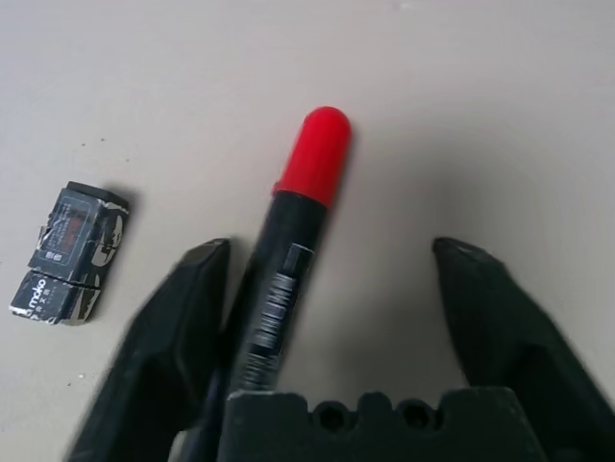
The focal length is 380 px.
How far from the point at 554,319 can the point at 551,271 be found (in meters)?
0.015

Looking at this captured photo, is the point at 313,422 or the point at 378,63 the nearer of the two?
the point at 313,422

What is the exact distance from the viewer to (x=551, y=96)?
0.138m

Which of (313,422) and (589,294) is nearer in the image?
(313,422)

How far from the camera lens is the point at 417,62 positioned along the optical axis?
144 mm

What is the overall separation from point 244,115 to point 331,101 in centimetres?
3.3

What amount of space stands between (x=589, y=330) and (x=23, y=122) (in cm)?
21.5

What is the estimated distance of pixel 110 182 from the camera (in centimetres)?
14.0

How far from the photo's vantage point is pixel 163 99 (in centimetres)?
14.6

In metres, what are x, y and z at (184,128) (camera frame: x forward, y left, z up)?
(0.143, 0.045, 0.039)

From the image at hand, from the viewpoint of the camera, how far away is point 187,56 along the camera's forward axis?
15.0cm

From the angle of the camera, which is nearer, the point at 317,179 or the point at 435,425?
the point at 435,425

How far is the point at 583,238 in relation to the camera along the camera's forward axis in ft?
0.409

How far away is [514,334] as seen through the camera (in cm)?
7.9

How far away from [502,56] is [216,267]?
13.2 cm

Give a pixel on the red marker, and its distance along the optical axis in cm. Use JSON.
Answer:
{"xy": [293, 240], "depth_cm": 11.5}

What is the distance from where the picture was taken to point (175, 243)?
0.434 ft

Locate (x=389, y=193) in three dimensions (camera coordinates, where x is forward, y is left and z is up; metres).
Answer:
(0.132, -0.031, 0.013)
